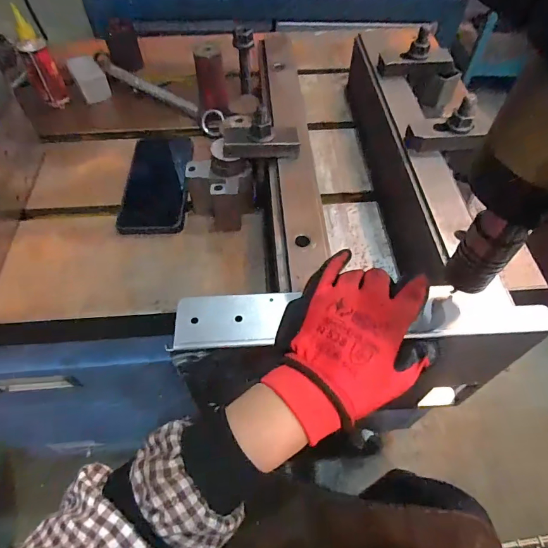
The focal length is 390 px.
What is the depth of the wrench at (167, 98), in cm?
60.7
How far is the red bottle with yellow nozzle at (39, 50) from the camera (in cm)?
56.0
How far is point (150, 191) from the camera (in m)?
0.49
